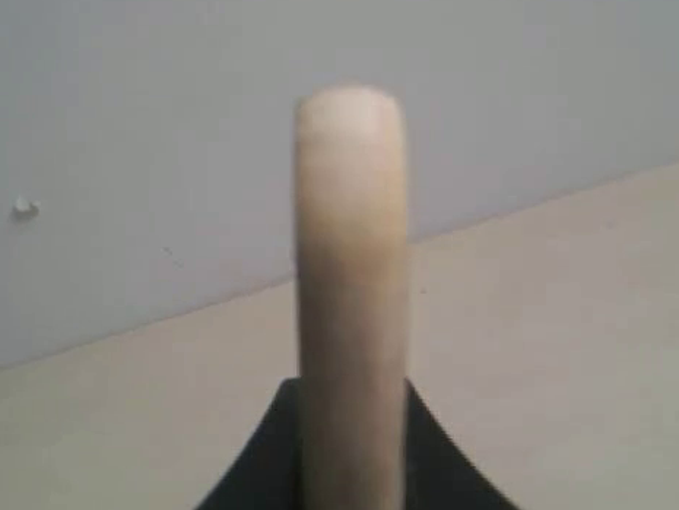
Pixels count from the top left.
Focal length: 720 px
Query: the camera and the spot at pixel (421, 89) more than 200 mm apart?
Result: yes
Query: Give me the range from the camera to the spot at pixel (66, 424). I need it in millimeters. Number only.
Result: 512
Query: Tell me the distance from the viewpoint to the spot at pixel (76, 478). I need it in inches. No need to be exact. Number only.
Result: 18
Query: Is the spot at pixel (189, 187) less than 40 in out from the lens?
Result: yes
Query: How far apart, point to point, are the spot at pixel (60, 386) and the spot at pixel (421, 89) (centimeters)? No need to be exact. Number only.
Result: 36
